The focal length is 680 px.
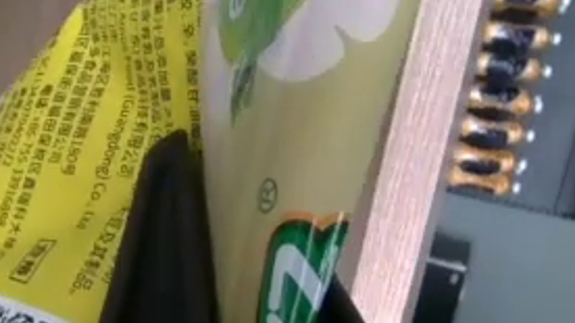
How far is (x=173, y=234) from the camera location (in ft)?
0.284

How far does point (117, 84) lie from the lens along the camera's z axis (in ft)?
0.356

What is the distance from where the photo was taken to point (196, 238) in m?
0.085

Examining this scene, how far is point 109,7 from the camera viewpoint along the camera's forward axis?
0.373 ft

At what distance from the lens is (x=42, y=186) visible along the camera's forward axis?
10.5 cm

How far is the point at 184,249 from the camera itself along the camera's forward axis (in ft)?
0.276

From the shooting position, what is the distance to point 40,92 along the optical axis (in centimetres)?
11.1

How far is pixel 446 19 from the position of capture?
0.336 meters

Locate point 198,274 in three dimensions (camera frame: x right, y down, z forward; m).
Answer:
(-0.011, 0.014, 0.082)

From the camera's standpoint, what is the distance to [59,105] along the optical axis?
0.110 metres

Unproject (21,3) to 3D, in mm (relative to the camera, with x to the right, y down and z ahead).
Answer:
(-166, -101, 402)
